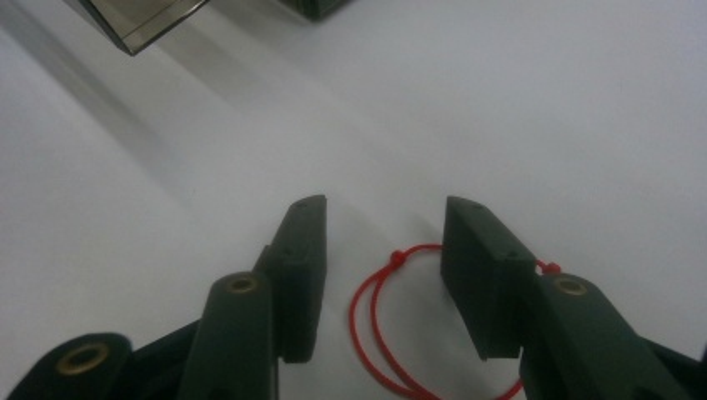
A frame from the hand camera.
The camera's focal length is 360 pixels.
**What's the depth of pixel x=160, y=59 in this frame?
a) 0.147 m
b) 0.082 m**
a

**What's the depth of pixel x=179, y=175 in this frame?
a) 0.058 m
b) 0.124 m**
b

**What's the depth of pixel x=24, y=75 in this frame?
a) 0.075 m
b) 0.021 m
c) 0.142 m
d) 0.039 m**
c

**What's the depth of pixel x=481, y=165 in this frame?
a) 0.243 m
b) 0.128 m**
b

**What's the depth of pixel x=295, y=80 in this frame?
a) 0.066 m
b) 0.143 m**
b

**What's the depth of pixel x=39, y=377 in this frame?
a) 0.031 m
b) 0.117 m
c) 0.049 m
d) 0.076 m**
c

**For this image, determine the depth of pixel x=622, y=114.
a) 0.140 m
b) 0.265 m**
a

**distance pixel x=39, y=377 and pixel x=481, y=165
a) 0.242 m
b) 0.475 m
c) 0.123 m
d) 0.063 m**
c

